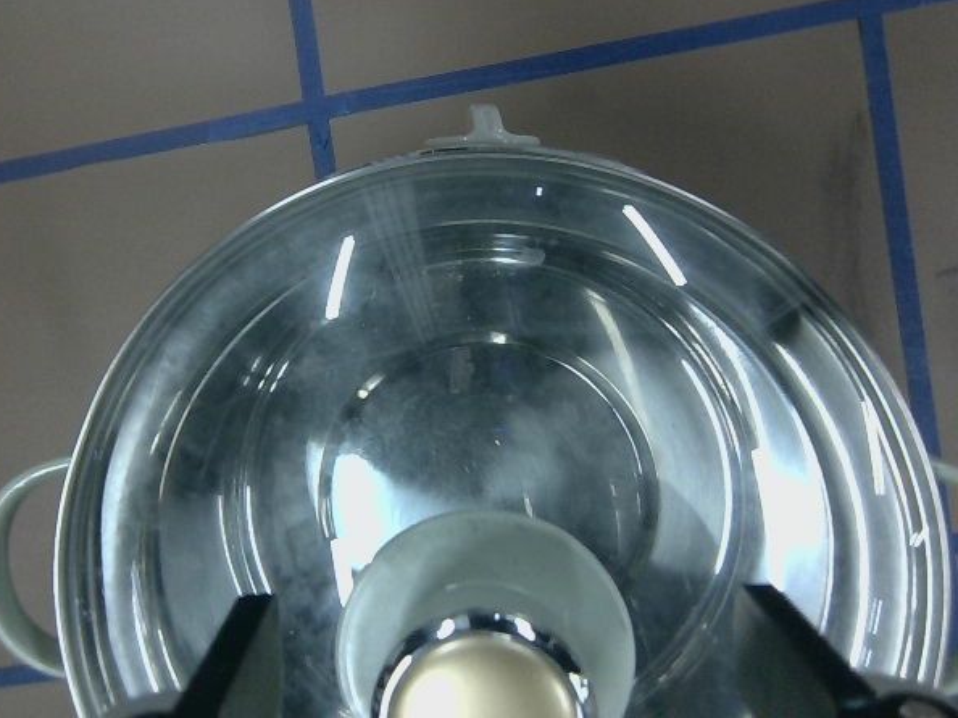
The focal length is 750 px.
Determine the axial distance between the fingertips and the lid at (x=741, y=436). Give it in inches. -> Still 4 in.
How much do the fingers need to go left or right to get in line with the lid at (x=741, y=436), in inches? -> Should be 3 in right.
